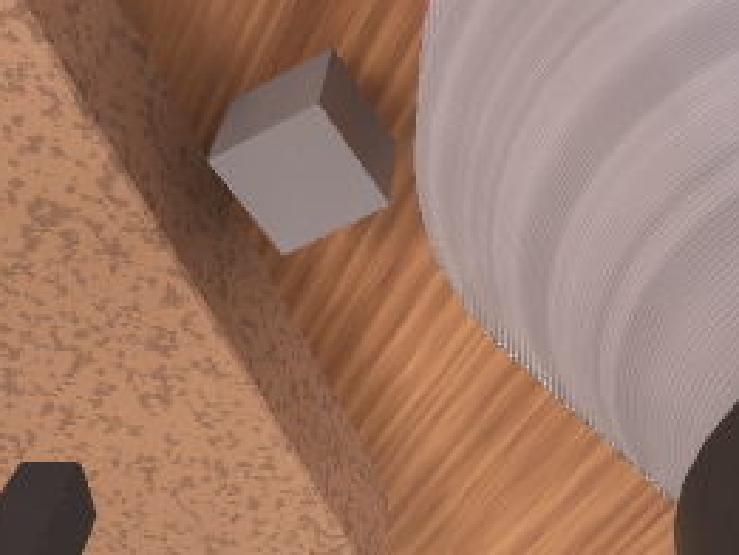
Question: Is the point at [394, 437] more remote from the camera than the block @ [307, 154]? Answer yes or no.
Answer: yes

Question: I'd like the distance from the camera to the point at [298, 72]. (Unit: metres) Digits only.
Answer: 0.189

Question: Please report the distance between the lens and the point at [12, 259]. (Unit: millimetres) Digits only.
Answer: 184

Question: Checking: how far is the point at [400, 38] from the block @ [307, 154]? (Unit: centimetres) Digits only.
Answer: 3.1

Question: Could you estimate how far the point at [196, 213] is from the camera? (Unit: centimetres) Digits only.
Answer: 19.4

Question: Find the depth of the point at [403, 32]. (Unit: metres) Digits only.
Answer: 0.186

